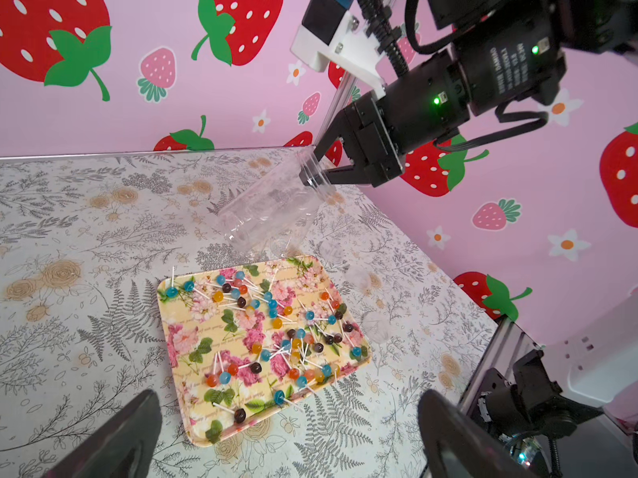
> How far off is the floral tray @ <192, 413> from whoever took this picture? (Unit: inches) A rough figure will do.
11 in
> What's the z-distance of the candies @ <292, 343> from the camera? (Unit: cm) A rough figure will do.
39 cm
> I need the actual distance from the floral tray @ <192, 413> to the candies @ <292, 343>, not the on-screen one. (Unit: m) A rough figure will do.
0.15 m
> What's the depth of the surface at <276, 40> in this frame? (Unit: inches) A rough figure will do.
24 in
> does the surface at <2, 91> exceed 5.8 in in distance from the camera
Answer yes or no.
yes
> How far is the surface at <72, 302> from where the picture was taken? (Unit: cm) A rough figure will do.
30 cm
